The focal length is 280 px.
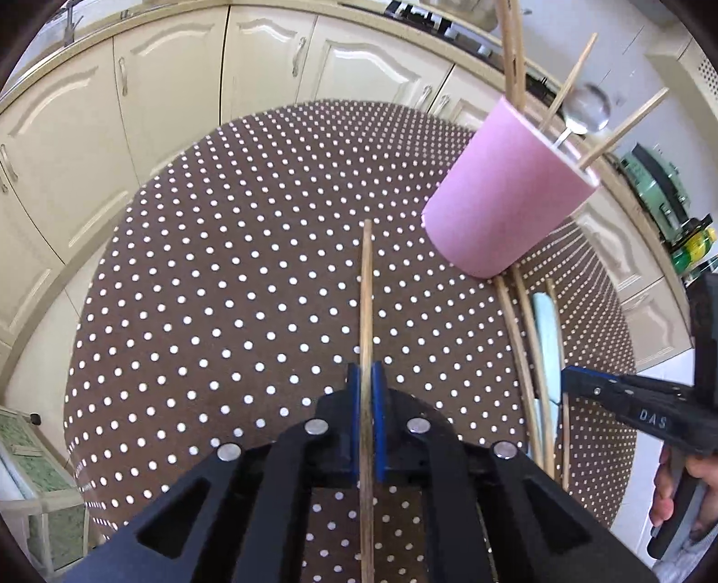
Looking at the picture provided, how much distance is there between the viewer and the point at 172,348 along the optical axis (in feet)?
0.365

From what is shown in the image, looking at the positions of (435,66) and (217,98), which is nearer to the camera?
(435,66)

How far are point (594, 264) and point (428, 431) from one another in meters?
0.388

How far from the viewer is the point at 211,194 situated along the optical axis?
0.157 metres

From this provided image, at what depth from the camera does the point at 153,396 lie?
0.318ft

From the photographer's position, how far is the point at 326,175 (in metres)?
0.195

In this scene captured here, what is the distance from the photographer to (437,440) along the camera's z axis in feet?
0.218

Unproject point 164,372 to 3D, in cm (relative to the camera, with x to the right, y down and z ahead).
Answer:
(-9.1, 3.7, 10.4)

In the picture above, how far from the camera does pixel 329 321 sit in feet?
0.469

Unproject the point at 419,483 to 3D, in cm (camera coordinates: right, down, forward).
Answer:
(1.6, 5.2, 6.2)

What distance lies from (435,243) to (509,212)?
0.205 ft

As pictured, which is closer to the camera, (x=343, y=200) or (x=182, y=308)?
(x=182, y=308)

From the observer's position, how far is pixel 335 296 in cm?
15.0

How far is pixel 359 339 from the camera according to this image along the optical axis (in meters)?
0.143

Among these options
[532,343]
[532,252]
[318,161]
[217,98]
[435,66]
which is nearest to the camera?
[532,343]

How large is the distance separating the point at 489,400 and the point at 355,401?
10.5 centimetres

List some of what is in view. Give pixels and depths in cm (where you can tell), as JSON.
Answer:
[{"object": "metal spoon", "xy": [588, 110]}, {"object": "brown polka-dot cloth", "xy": [223, 269], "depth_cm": 13.7}, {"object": "single wooden chopstick", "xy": [367, 287], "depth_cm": 15.2}]

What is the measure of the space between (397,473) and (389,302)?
10.6 centimetres
